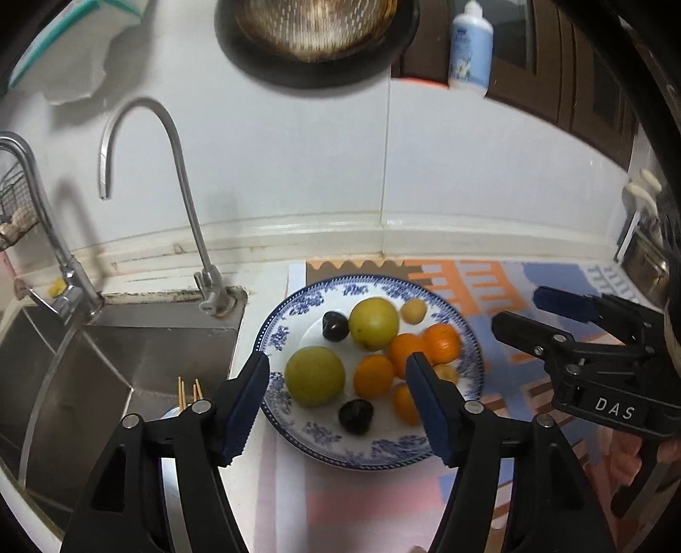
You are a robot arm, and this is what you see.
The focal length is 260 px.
- how far away is pixel (410, 207) from the camera in this shot
Roughly is fine.
- Roughly 35 cm
- Compared with pixel (462, 104), is pixel (138, 280) farther from the camera?
- Yes
- I want to know how far pixel (305, 86) is from the camera. Roughly is fine.
- Roughly 23 cm
